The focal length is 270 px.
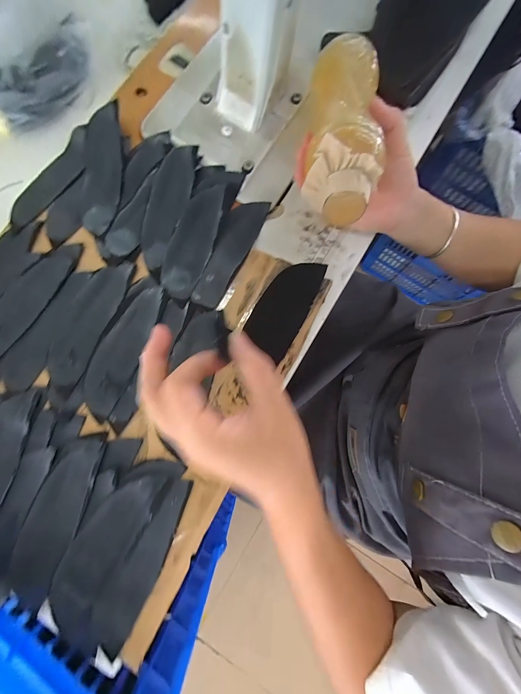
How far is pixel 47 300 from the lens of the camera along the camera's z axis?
29.3cm

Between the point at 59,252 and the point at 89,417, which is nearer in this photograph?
the point at 89,417

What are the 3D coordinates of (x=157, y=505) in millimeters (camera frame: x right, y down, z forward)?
(-96, 148, 256)

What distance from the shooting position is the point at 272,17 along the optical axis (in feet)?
0.836

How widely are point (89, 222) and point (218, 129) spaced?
180 mm

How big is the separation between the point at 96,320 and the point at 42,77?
0.314 meters

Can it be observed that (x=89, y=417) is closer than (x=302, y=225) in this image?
Yes

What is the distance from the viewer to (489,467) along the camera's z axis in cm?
19.0

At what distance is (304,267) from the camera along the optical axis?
29.3cm

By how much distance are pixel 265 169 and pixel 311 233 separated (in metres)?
0.092

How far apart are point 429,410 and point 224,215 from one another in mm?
291

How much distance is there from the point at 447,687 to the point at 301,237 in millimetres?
368

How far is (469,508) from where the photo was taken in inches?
7.19

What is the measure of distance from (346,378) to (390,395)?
0.336 ft

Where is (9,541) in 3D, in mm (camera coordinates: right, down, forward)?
(-222, 172, 243)

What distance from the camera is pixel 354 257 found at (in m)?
0.308

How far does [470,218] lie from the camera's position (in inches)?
12.45

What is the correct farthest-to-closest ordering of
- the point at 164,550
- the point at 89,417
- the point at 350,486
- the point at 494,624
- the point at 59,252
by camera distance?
1. the point at 350,486
2. the point at 59,252
3. the point at 89,417
4. the point at 164,550
5. the point at 494,624

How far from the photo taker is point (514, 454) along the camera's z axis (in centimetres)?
18.3

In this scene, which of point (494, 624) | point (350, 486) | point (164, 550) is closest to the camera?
point (494, 624)

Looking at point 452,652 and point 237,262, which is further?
point 237,262

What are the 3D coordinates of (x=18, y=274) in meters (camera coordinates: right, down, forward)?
(-0.262, -0.079, 0.298)

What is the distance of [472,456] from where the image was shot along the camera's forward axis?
0.202 metres
